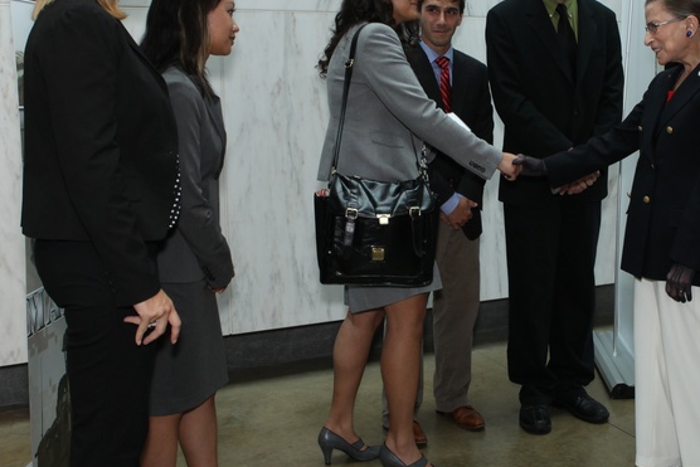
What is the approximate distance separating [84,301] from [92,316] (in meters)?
0.04

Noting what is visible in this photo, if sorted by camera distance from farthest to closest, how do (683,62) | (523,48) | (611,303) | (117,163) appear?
(611,303)
(523,48)
(683,62)
(117,163)

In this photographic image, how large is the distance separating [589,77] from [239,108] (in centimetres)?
179

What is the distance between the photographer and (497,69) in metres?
3.73

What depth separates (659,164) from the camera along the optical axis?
290 cm

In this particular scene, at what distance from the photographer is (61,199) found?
78.7 inches

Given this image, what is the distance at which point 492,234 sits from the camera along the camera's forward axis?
5169 mm

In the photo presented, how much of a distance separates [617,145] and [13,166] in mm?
2651

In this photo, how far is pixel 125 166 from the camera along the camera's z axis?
208cm

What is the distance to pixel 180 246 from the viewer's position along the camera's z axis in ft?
8.44

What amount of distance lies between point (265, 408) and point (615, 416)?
1522 mm

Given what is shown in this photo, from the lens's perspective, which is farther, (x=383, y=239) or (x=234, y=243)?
(x=234, y=243)

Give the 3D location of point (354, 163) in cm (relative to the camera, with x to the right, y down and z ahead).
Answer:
(2, -23, 305)

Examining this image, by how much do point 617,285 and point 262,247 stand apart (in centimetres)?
177

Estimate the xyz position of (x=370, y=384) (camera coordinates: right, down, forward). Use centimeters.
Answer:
(10, 71, 446)

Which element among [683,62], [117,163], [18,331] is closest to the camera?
[117,163]

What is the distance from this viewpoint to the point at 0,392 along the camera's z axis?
4373mm

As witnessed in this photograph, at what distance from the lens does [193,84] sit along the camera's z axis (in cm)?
260

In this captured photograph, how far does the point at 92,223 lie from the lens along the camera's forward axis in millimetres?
1956

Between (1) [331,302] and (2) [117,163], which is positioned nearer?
(2) [117,163]

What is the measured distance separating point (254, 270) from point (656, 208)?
7.75 ft

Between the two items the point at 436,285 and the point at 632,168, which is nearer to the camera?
the point at 436,285

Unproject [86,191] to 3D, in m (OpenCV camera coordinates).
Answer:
(-0.53, -0.09, 1.94)
